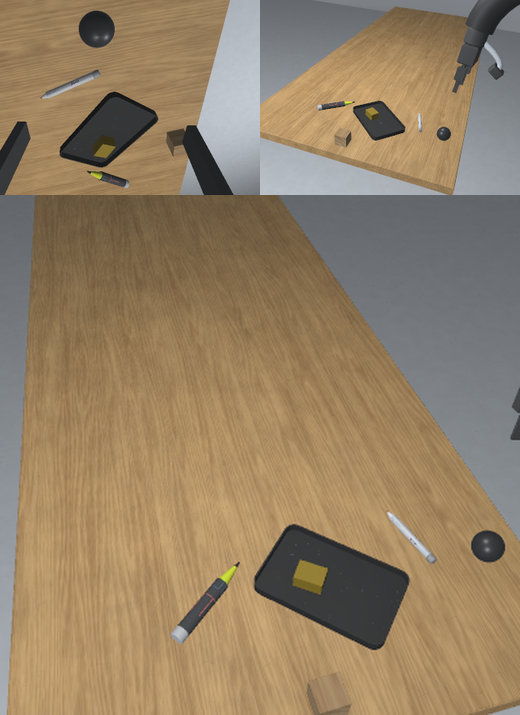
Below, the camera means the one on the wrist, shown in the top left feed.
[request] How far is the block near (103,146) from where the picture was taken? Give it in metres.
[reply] 0.370
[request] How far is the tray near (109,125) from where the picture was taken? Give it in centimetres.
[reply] 36.5
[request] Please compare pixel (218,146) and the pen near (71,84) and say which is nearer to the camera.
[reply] pen near (71,84)
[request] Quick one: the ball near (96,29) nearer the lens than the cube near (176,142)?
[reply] yes
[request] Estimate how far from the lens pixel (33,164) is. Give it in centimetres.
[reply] 39.4
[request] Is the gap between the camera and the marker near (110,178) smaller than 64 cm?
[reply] yes
